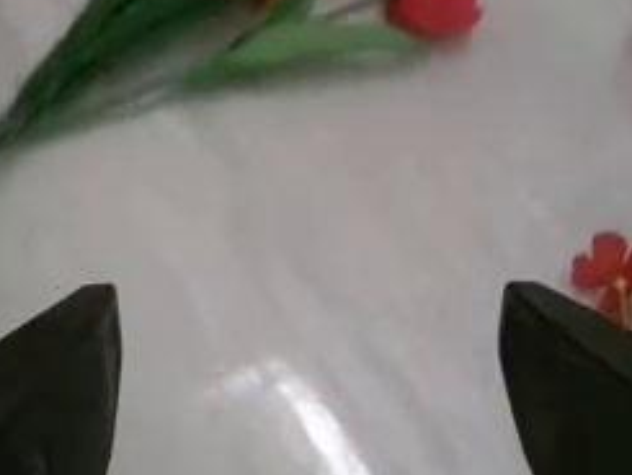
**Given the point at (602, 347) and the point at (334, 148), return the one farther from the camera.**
point at (334, 148)

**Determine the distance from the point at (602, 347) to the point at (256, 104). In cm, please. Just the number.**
29.1

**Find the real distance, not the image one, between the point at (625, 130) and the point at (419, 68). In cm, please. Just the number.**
9.7

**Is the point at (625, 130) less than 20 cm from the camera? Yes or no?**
No

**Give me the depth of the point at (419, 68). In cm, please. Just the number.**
38.9

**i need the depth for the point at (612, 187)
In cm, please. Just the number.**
37.3

